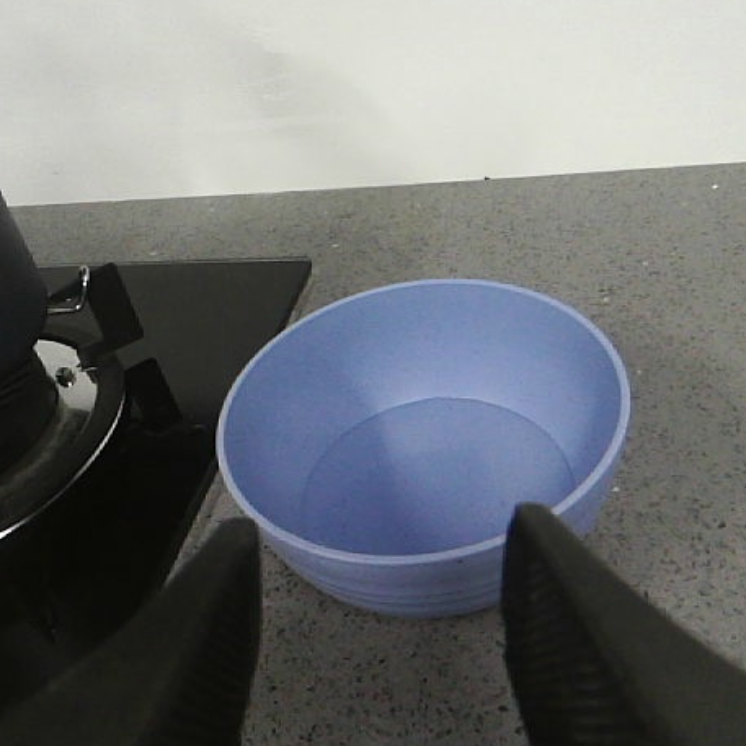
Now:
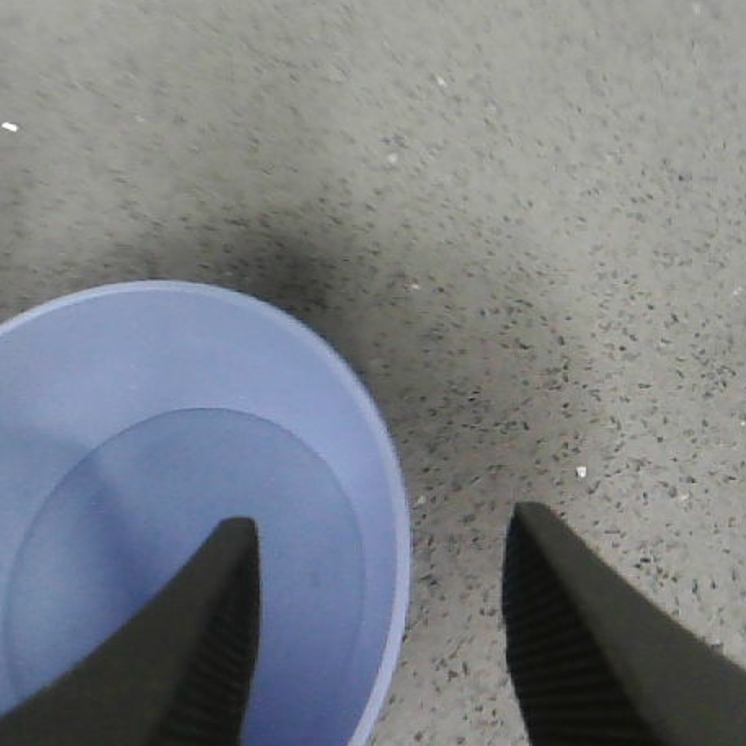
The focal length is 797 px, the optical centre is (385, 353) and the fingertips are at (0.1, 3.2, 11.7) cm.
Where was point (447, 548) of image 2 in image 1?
[635, 519]
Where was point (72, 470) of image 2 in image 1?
[363, 422]
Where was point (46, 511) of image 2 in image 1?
[340, 442]
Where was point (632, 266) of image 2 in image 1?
out of view
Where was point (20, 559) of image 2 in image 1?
[318, 464]
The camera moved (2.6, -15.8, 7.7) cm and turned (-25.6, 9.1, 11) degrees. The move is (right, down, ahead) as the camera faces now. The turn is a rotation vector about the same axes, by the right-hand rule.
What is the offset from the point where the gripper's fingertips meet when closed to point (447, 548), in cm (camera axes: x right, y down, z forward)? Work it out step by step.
In image 1: (635, 519)
Lens distortion: small
Without the rotation = (635, 519) rotated by (25.6, -9.1, -11) degrees = (496, 120)
Shift in y = 120 - 548 = -428 px
Pixels from centre = 120 - 353 = -233 px
Depth = (focal length · move down - pixels from centre · move ahead) / shift = (797 · (-15.8) - (-233) · 7.7) / (-428) = (-12592.6 - (-1794.1)) / (-428) = -10798.5 / (-428) = 25.2 cm
Right of the camera = (x - centre x) · depth / focal length = (447 - 385) · 25.2 / 797 = 2.0 cm
Down from the camera = (y - centre y) · depth / focal length = (548 - 353) · 25.2 / 797 = 6.2 cm
From the fingertips = (right, down, depth) - fingertips = (2.0, 6.2, 25.2) - (0.1, 3.2, 11.7) = (1.9, 3.0, 13.5) cm
Is that point where the fingertips would close? no
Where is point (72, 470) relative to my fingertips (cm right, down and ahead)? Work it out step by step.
In image 1: (363, 422)
Lens distortion: small
Without the rotation = (363, 422) rotated by (25.6, -9.1, -11) degrees = (206, 69)
Shift in y = 69 - 470 = -401 px
Pixels from centre = 69 - 353 = -284 px
Depth = (focal length · move down - pixels from centre · move ahead) / shift = (797 · (-15.8) - (-284) · 7.7) / (-401) = (-12592.6 - (-2186.8)) / (-401) = -10405.8 / (-401) = 25.9 cm
Right of the camera = (x - centre x) · depth / focal length = (72 - 385) · 25.9 / 797 = -10.2 cm
Down from the camera = (y - centre y) · depth / focal length = (470 - 353) · 25.9 / 797 = 3.8 cm
From the fingertips = (right, down, depth) - fingertips = (-10.2, 3.8, 25.9) - (0.1, 3.2, 11.7) = (-10.3, 0.6, 14.2) cm
Is that point where the fingertips would close? no
